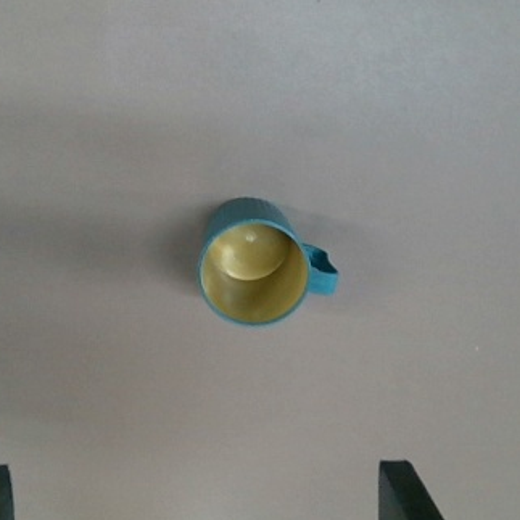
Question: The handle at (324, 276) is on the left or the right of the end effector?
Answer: right

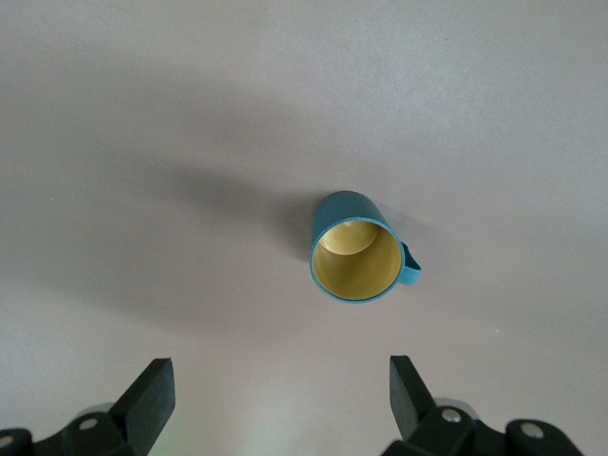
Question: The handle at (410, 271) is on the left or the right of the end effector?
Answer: right

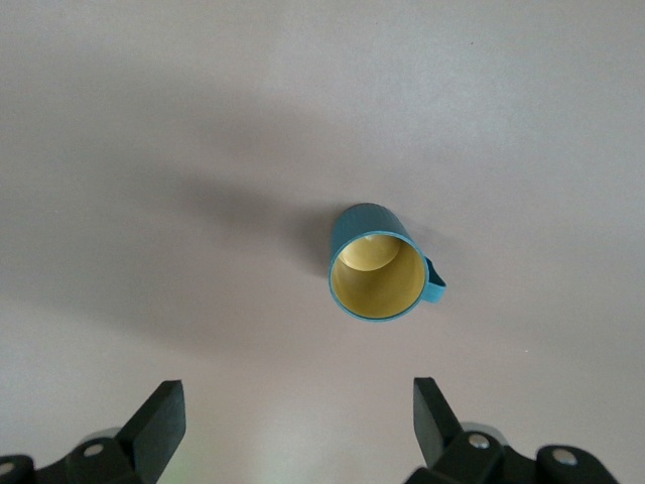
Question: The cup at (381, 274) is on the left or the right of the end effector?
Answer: right

